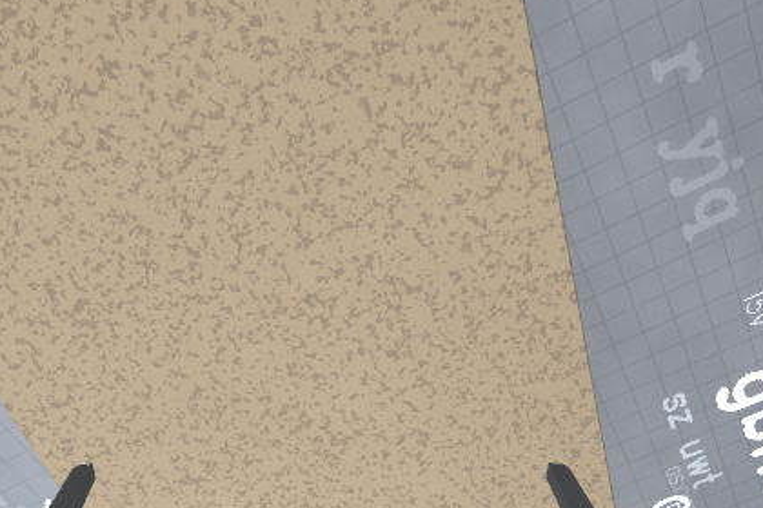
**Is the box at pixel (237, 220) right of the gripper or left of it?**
Left.

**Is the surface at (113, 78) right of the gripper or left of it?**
Left.

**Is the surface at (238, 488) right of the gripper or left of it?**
Left.

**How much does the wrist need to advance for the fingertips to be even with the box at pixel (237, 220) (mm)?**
61 mm.

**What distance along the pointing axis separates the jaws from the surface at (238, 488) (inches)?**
2.3 in.

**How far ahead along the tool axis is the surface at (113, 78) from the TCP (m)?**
0.061 m.

